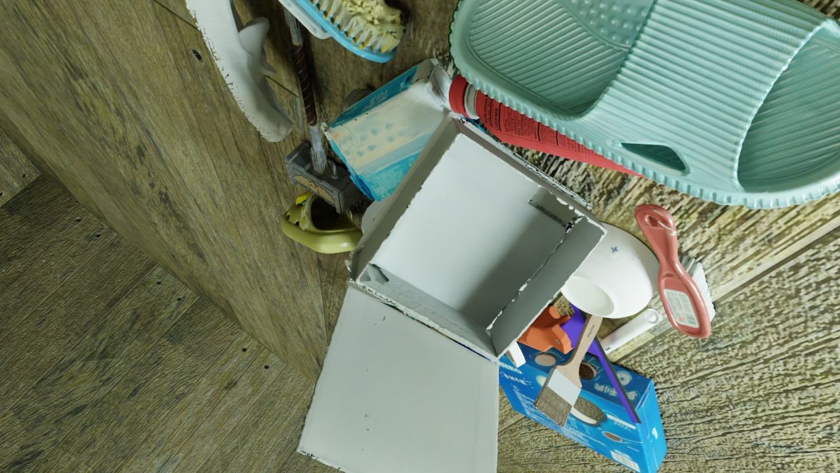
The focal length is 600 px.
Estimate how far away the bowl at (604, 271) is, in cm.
58.7
